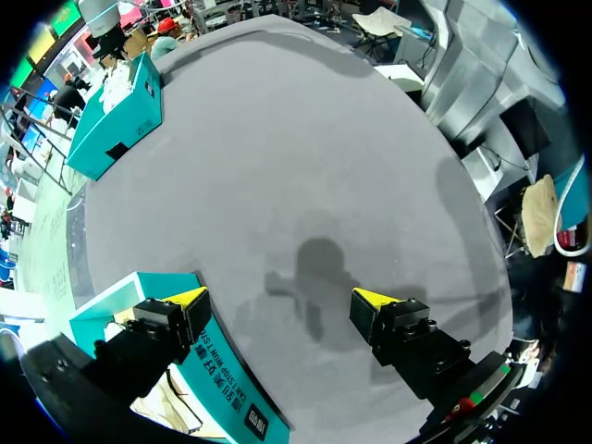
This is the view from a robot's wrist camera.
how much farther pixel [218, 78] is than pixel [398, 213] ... 12 centimetres
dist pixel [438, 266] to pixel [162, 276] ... 44 centimetres
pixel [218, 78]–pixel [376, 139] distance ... 45 centimetres
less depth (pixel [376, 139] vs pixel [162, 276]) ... pixel [162, 276]
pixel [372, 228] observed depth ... 30 centimetres
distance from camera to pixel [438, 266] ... 27 centimetres
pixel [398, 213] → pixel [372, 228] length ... 6 centimetres
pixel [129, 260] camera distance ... 31 centimetres
